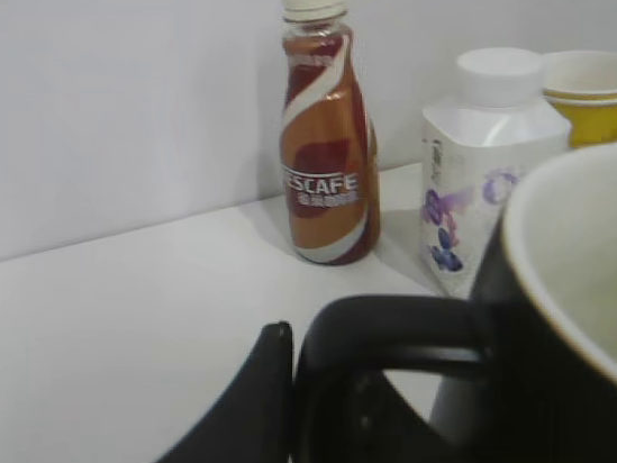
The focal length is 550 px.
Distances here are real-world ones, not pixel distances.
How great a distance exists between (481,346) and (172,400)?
0.20m

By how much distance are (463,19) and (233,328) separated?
263 mm

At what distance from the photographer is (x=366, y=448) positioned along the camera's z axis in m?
0.07

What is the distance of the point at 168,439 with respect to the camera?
9.53 inches

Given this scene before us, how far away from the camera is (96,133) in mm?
349

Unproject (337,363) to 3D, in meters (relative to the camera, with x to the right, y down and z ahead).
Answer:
(0.005, 0.022, 0.092)

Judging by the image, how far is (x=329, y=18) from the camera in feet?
0.87

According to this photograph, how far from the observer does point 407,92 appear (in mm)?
402

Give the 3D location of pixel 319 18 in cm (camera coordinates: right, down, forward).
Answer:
(0.5, -10.2, 26.3)

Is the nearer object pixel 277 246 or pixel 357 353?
pixel 357 353

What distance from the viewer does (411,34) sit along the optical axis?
379mm

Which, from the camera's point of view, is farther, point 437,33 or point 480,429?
point 437,33

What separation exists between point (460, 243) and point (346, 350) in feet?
0.65

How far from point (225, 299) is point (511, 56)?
195 millimetres

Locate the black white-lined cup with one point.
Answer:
[565,339]

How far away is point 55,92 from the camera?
0.33 metres

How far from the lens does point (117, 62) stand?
33.0cm

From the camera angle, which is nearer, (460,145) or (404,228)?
(460,145)
